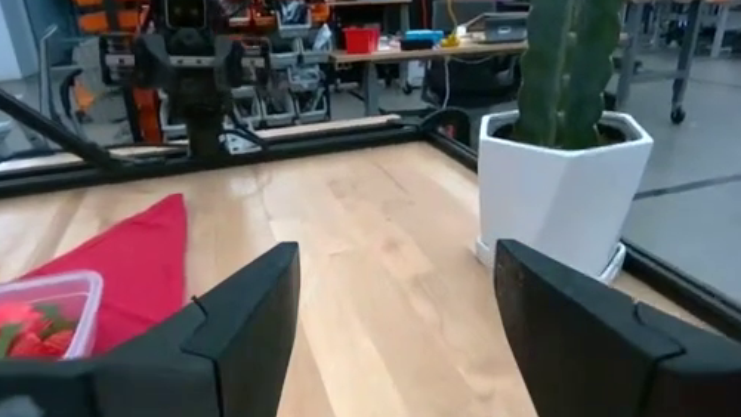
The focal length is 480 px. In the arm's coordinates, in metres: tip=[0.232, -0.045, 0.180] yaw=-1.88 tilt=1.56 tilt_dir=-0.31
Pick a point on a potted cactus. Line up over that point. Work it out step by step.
Potted cactus: pixel (562, 148)
Where the gripper would land: below the image
Gap right in the image ≈ 0.155 m
Gap up in the image ≈ 0.272 m
Image right, in the arm's axes = (cos(yaw), sin(yaw)) = (cos(-1.88), sin(-1.88)) = (-0.304, -0.953)
Image up, in the arm's axes = (-sin(yaw), cos(yaw)) = (0.953, -0.304)
Move = gap right · image right + gap up · image up = 0.155 · (-0.304, -0.953) + 0.272 · (0.953, -0.304) = (0.212, -0.230) m
Target = tip + move = (0.232, -0.045) + (0.212, -0.230) = (0.444, -0.275) m
Distance to move = √(0.212² + (-0.230)²) = 0.313 m
Lined up before the move (within 0.02 m)? 0.313 ≥ 0.02, so no
